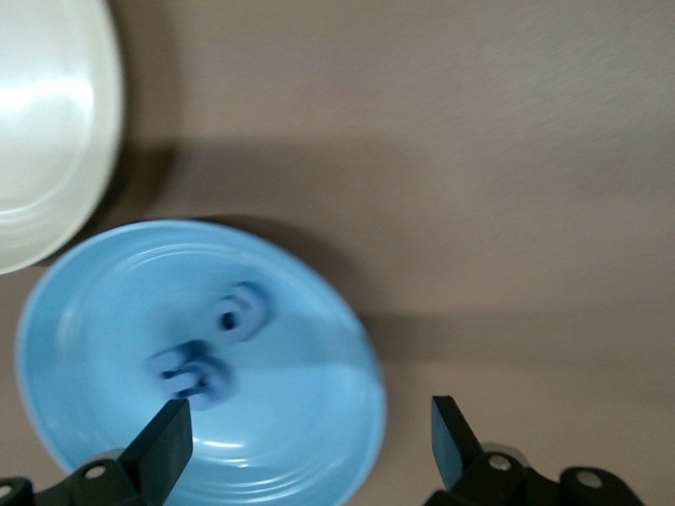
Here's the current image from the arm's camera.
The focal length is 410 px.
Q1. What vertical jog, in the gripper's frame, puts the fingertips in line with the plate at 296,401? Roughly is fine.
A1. down: 0.03 m

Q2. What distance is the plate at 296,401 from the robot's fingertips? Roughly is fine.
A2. 0.07 m

